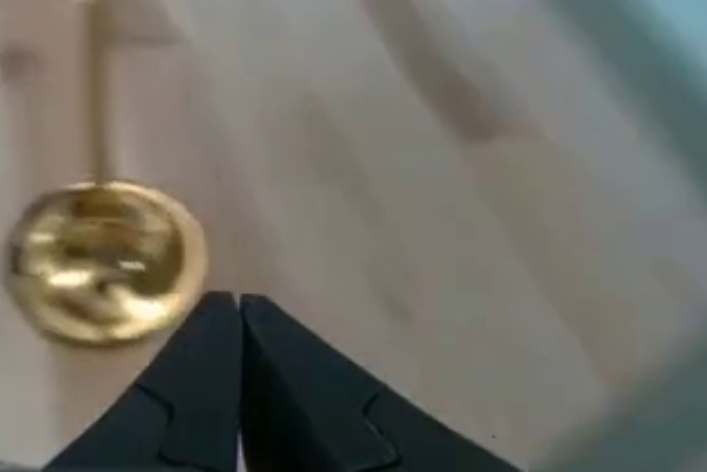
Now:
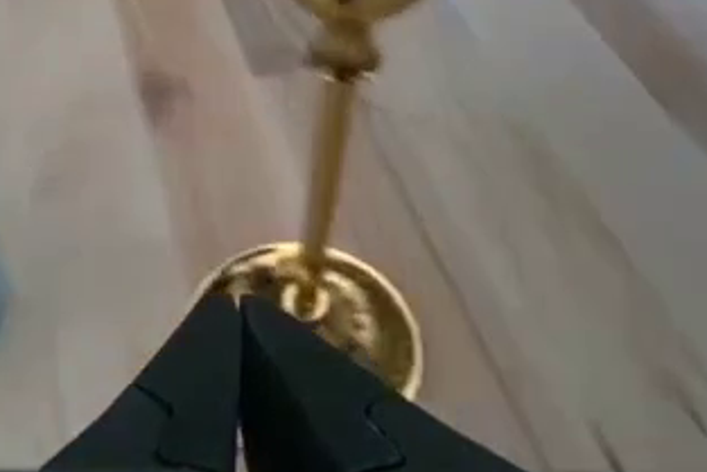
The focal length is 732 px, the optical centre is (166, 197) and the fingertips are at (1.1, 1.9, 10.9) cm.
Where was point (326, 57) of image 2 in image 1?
out of view
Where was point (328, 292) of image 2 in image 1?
[124, 211]
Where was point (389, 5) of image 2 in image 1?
out of view
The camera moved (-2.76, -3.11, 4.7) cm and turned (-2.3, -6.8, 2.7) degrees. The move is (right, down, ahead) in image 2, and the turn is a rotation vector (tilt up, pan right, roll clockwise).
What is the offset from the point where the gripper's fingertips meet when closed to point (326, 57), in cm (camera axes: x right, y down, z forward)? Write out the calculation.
Same point in image 1: out of view, so can't triangulate
Estimated depth ≈ 11.7 cm
Right of the camera = (x − centre x) × depth ÷ focal length = (326 − 166) × 11.7 ÷ 732 = 2.6 cm
Down from the camera = (y − centre y) × depth ÷ focal length = (57 − 197) × 11.7 ÷ 732 = -2.2 cm
Offset = (right, down, depth) − fingertips = (2.6, -2.2, 11.7) − (1.1, 1.9, 10.9) = (1.5, -4.1, 0.8) cm
Would closing now pinch that exact spot? no
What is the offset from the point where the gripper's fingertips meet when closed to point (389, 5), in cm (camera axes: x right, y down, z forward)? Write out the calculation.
Same point in image 1: out of view, so can't triangulate
Estimated depth ≈ 9.8 cm
Right of the camera = (x − centre x) × depth ÷ focal length = (389 − 166) × 9.8 ÷ 732 = 3.0 cm
Down from the camera = (y − centre y) × depth ÷ focal length = (5 − 197) × 9.8 ÷ 732 = -2.6 cm
Offset = (right, down, depth) − fingertips = (3.0, -2.6, 9.8) − (1.1, 1.9, 10.9) = (1.9, -4.5, -1.1) cm
Would closing now pinch that exact spot? no
